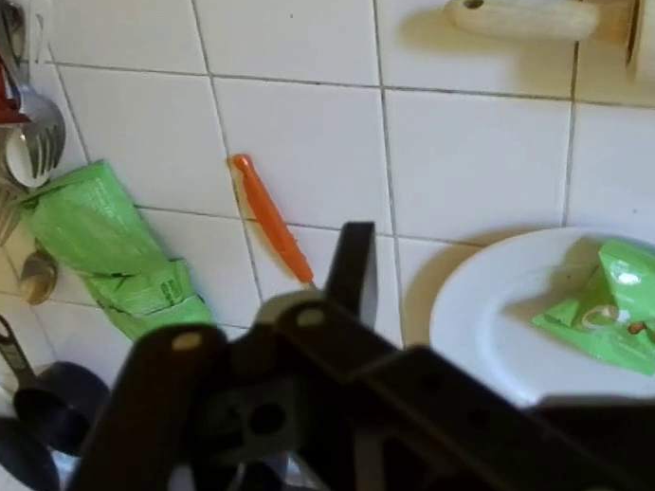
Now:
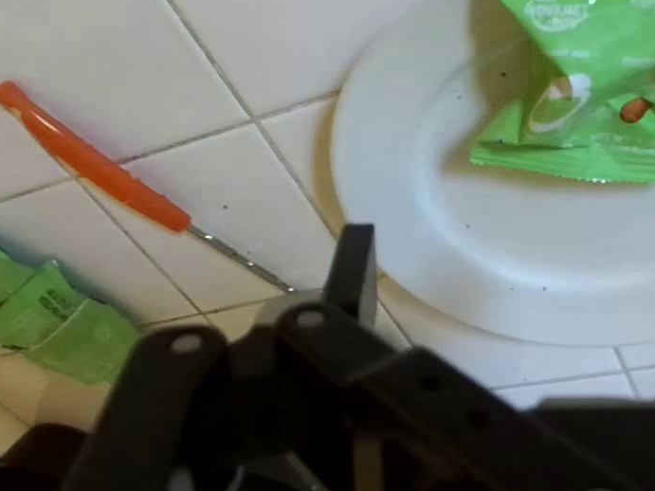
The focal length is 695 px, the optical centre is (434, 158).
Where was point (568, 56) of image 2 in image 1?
[623, 298]
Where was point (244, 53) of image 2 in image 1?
[414, 200]
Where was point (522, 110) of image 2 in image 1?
[578, 308]
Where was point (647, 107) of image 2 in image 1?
[643, 328]
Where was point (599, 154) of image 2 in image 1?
[605, 341]
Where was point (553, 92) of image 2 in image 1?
[604, 311]
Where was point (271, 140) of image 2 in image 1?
[397, 251]
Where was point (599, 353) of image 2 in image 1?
hidden
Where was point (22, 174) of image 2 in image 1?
[204, 202]
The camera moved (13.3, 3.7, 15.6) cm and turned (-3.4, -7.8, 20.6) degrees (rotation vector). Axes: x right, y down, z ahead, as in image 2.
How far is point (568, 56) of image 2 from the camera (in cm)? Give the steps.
Same point in image 1: (623, 298)
Lens distortion: small
Corrected for the turn = (623, 298) rotated by (3.4, 7.8, -20.6) degrees = (758, 167)
Parallax in x = 758 - 568 = 190 px
Pixels from centre = 758 - 434 = 324 px
Depth = (focal length · move right - pixels from centre · move ahead) / parallax = (695 · 13.3 - 324 · 15.6) / 190 = (9243.5 - 5054.4) / 190 = 4189.1 / 190 = 22.0 cm
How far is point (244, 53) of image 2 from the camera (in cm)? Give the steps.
Same point in image 1: (414, 200)
Lens distortion: small
Corrected for the turn = (414, 200) rotated by (3.4, 7.8, -20.6) degrees = (516, 147)
Parallax in x = 516 - 244 = 272 px
Pixels from centre = 516 - 434 = 82 px
Depth = (focal length · move right - pixels from centre · move ahead) / parallax = (695 · 13.3 - 82 · 15.6) / 272 = (9243.5 - 1279.2) / 272 = 7964.3 / 272 = 29.3 cm
